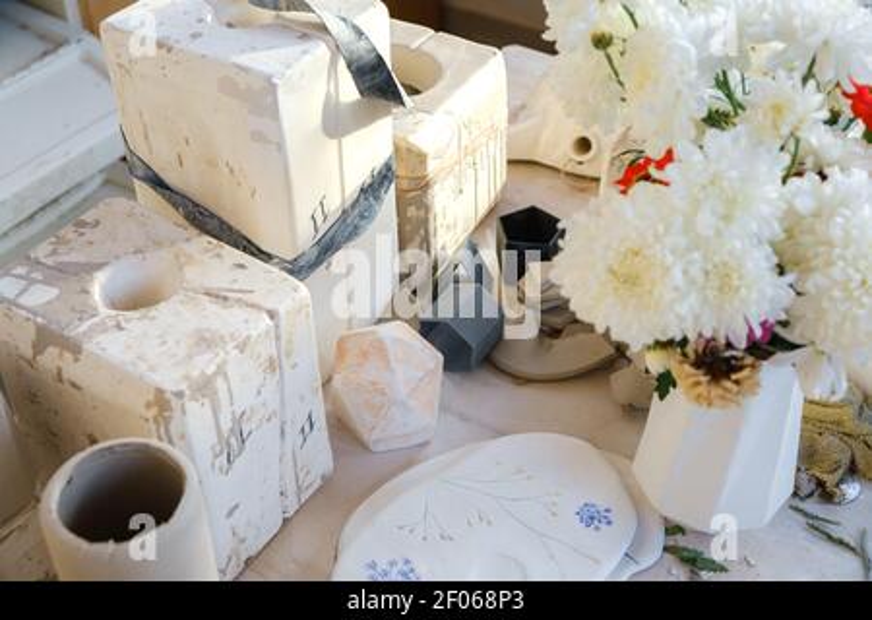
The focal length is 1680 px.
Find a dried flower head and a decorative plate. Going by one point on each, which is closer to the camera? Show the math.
Dried flower head: at (717, 376), depth: about 99.6 cm
Decorative plate: at (497, 516), depth: about 110.2 cm
Compare the depths: 99.6 < 110.2
Closer to the camera: dried flower head
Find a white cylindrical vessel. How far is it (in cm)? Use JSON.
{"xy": [126, 516], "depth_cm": 100.9}
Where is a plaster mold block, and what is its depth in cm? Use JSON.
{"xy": [448, 138], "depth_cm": 127.4}
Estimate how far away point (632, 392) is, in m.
1.199
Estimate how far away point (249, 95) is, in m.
1.094
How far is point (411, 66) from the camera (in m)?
1.363
